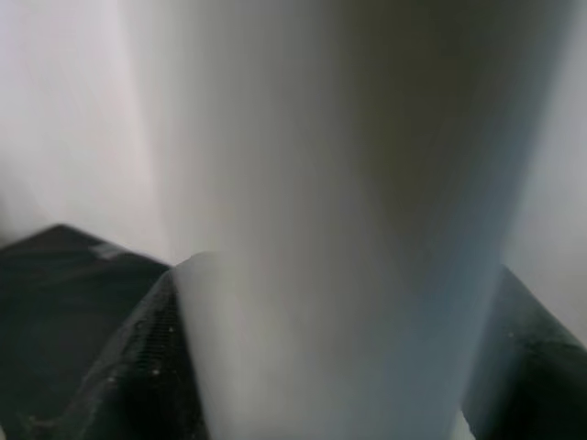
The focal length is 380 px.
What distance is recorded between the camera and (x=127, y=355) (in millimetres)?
64

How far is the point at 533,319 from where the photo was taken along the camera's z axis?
0.071m

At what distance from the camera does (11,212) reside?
0.823m

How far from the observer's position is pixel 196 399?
0.270 feet

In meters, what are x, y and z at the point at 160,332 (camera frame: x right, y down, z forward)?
(-0.026, 0.021, 0.070)

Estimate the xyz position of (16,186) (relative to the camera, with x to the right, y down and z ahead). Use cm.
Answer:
(-59.9, -7.0, 78.8)

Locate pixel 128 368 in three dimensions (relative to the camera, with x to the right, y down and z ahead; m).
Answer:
(-0.028, 0.025, 0.062)

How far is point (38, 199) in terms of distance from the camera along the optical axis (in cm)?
77.0

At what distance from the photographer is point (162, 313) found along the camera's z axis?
0.074 m

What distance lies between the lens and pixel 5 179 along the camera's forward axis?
2.609 ft

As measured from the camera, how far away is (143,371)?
63mm

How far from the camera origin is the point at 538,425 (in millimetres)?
66
